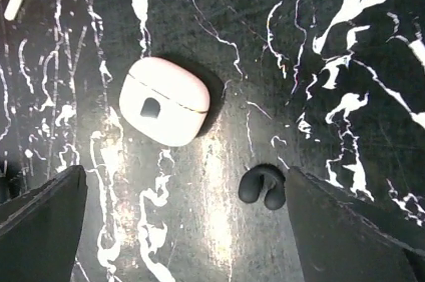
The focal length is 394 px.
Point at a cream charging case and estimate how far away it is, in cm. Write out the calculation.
Location: (163, 101)
Edge pixels: (124, 82), (203, 122)
Size in the image = √((203 − 124)² + (122 − 82)²) = 89 px
Actual size ≈ 5.3 cm
Depth = focal length × actual size ÷ size in the image = 394 × 5.3 ÷ 89 = 23.5 cm
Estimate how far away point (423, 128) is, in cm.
18.8
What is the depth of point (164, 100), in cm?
22.1
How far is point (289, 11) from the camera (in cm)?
20.7
